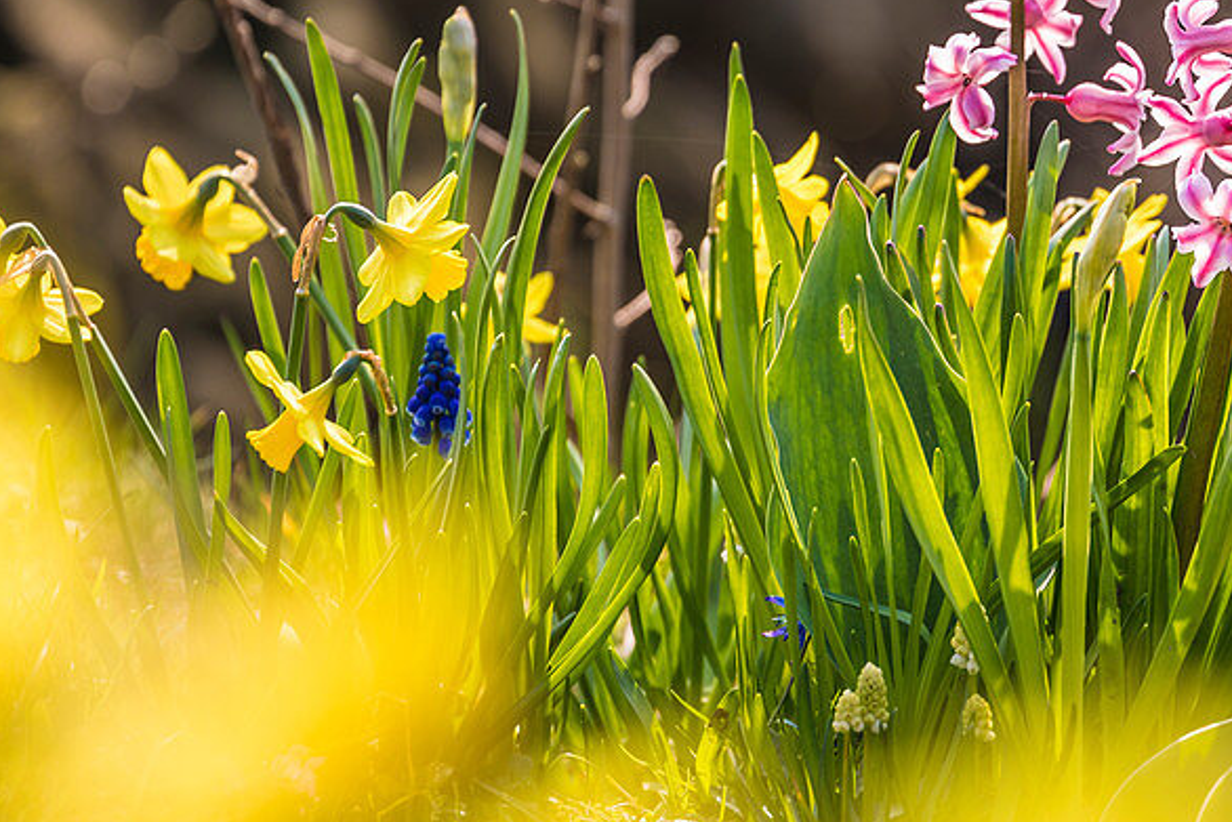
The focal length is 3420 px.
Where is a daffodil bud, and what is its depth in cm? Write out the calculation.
Position in the image: (459, 78)
Opposite edges: (455, 152), (463, 5)
Size in the image = √((463 - 455)² + (152 - 5)²) = 147 px
Real size ≈ 4.4 cm
Depth = focal length · real size / size in the image = 3420 · 4.4 / 147 = 102.4 cm
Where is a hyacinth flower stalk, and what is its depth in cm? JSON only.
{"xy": [1226, 326], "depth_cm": 95.2}
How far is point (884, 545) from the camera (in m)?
0.964
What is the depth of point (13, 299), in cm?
92.1
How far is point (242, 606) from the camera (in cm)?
96.5
